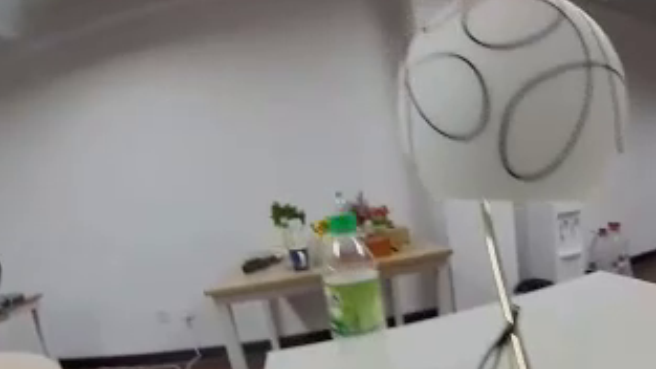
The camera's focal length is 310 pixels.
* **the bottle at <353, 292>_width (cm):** 5.5
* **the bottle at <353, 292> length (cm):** 12.8
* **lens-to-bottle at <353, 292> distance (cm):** 32.2
